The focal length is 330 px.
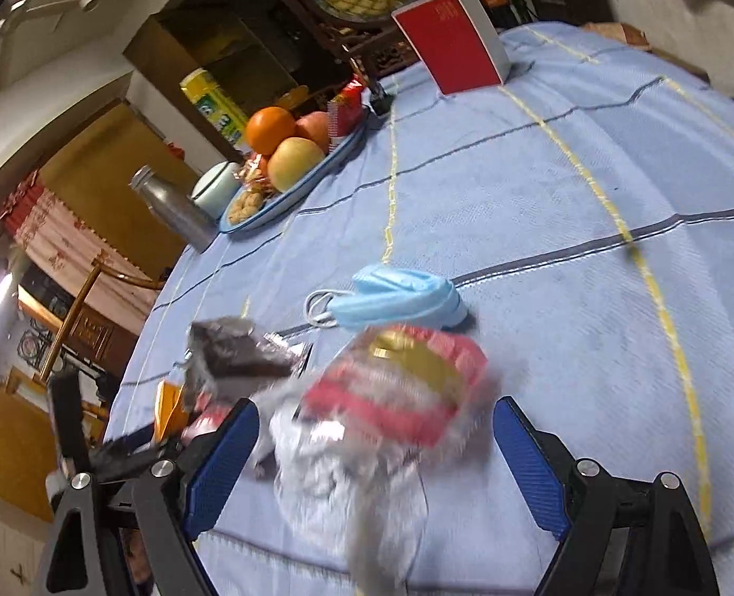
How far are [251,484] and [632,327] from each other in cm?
22.4

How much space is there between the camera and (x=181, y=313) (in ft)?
1.377

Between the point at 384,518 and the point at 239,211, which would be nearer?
the point at 384,518

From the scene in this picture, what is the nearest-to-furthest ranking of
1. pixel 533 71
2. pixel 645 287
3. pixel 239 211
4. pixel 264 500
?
1. pixel 645 287
2. pixel 264 500
3. pixel 533 71
4. pixel 239 211

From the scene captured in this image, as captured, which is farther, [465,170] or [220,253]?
[220,253]

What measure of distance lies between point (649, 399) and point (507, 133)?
0.787 feet

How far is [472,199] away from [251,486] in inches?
9.43

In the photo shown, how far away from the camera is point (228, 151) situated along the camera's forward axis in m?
2.028

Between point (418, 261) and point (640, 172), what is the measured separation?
0.162m

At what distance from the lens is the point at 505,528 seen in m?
0.090

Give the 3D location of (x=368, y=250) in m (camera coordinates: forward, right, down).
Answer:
(0.239, 0.001, -0.035)

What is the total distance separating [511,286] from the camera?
15.4cm

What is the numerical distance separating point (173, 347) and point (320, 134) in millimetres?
338

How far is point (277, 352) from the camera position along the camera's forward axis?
196mm

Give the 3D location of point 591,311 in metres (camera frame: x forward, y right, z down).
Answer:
(0.121, 0.101, 0.005)

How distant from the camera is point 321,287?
0.245 m

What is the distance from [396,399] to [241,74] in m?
3.058

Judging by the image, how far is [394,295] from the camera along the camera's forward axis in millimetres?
156

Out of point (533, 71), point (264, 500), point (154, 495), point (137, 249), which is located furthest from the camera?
point (137, 249)

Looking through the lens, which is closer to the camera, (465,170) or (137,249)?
(465,170)

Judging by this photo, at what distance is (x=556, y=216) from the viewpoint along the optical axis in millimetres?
160

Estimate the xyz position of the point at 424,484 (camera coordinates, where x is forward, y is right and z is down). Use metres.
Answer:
(0.119, 0.024, 0.078)

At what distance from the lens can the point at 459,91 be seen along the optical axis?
0.339m
